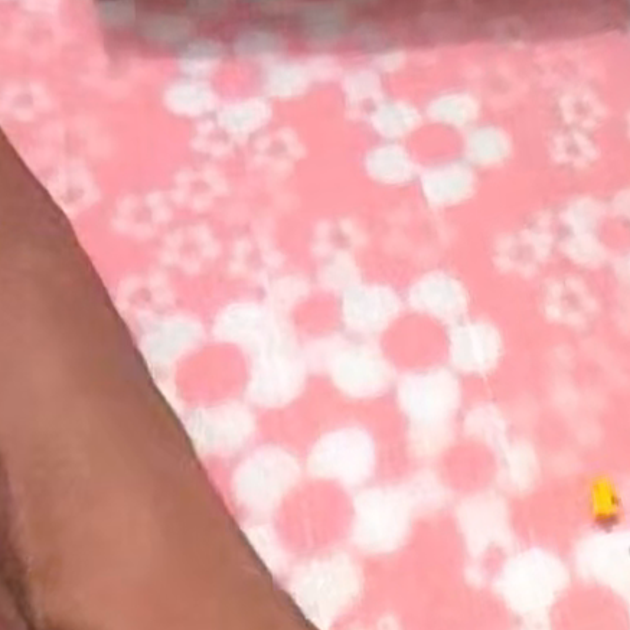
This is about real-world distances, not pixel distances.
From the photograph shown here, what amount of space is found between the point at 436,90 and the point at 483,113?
0.02 metres

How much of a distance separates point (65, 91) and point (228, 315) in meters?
0.10

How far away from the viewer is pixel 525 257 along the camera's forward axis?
0.30 m

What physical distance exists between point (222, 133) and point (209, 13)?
5.7cm

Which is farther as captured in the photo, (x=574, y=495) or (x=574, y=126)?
(x=574, y=126)

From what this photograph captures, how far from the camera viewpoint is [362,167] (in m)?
0.32

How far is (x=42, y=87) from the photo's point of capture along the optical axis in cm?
33.3

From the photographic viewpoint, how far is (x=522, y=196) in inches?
12.27

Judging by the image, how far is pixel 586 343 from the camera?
0.931 ft

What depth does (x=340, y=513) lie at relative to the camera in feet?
0.86

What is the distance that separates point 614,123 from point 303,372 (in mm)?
134

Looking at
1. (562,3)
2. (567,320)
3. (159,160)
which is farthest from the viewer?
(562,3)

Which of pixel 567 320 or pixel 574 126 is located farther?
pixel 574 126

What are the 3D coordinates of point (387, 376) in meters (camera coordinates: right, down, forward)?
(0.019, 0.016, 0.280)

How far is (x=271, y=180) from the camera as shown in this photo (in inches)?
12.50

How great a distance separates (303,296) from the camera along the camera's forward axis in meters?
0.29

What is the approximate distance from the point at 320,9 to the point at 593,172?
108mm

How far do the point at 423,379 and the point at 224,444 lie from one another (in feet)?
0.17

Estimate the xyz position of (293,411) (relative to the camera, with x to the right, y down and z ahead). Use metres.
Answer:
(-0.005, 0.023, 0.273)

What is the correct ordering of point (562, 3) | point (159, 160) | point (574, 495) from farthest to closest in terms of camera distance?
point (562, 3) → point (159, 160) → point (574, 495)

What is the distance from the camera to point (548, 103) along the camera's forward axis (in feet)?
1.09

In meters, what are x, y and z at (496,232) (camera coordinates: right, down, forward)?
(0.051, -0.023, 0.305)

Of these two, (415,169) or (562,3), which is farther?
(562,3)
